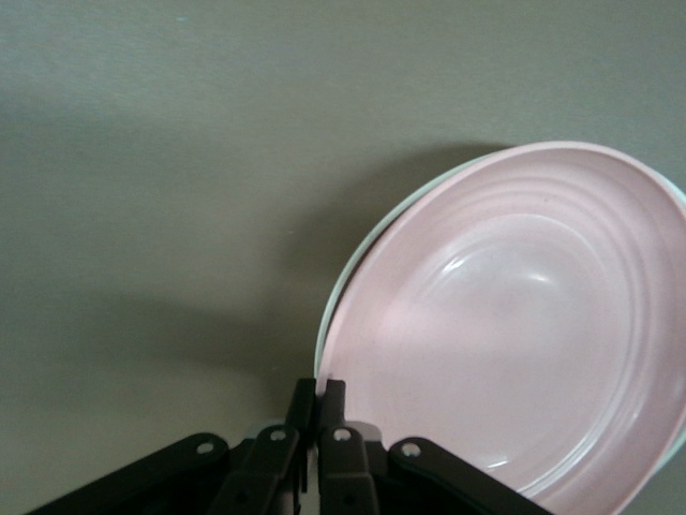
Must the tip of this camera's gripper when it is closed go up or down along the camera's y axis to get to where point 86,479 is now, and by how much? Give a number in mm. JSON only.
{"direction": "down", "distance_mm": 46}

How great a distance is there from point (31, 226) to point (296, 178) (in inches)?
4.52

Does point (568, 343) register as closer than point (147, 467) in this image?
No

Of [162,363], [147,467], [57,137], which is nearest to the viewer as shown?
[147,467]

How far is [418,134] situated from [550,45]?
67mm

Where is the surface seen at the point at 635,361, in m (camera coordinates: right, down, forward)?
(0.141, 0.048, 0.201)

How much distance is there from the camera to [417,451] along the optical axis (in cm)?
11.0

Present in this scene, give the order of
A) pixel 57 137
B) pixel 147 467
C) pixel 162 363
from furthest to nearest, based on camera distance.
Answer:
pixel 162 363
pixel 57 137
pixel 147 467

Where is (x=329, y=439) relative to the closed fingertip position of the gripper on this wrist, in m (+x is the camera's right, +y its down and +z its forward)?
(0.006, -0.012, -0.046)

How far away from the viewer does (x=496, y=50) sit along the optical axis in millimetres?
175

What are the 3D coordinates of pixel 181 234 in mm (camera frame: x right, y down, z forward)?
(-72, -12, 182)

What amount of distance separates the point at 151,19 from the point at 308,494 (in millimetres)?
211

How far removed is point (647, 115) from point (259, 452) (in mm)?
212

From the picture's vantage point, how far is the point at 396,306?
0.18 metres

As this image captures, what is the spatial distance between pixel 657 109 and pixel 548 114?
2.03 inches

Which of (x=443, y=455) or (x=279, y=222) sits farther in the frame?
(x=279, y=222)

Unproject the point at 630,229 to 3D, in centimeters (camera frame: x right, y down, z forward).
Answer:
(12.4, -1.4, 18.0)

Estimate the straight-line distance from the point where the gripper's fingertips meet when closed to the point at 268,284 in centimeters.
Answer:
6.3

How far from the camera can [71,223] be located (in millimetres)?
177

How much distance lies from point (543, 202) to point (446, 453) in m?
0.11

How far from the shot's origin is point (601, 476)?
0.660 ft

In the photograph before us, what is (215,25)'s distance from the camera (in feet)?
0.54

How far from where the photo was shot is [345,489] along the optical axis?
0.297 ft

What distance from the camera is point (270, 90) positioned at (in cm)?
17.1

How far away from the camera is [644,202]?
0.564ft

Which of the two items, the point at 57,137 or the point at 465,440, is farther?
the point at 465,440

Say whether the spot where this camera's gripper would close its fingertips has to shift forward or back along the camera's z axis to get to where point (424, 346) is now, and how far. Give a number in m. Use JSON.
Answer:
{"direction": "forward", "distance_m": 0.023}
